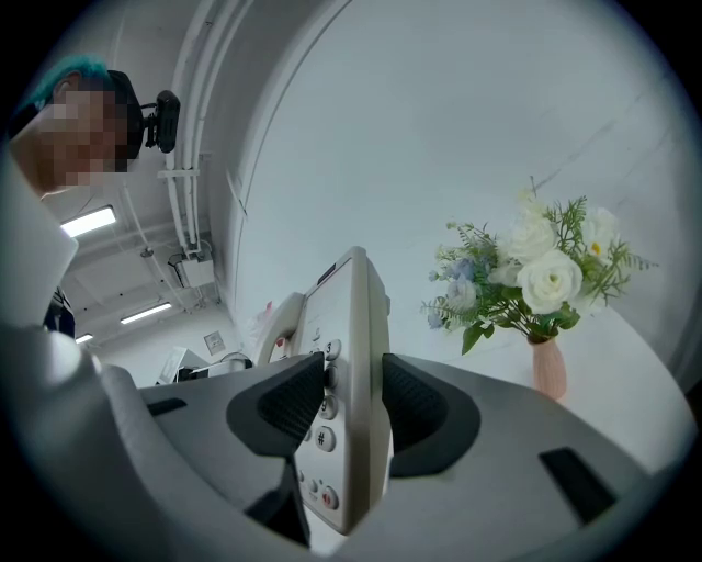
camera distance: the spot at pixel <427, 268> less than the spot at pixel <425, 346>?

Yep.

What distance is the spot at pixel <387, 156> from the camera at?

398 millimetres.

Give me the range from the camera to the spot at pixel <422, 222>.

396 millimetres.

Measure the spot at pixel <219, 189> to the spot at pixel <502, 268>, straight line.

2603 millimetres.

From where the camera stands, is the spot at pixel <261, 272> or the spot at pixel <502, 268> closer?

The spot at pixel <502, 268>.

